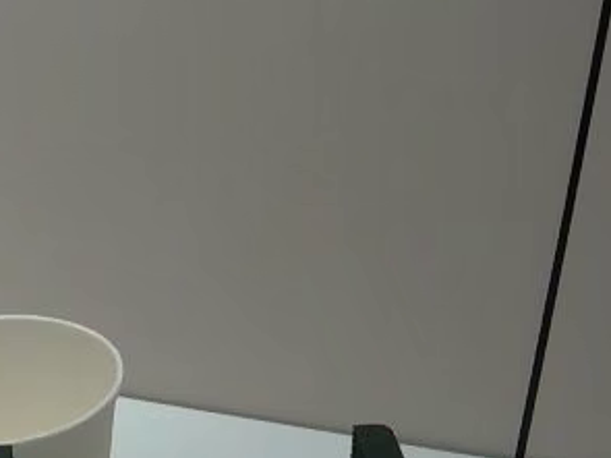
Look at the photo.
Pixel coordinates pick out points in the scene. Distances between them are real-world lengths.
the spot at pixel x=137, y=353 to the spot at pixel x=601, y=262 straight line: 243 millimetres
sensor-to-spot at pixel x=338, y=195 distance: 411 millimetres
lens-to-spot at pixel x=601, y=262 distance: 406 millimetres
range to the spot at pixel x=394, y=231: 414 millimetres
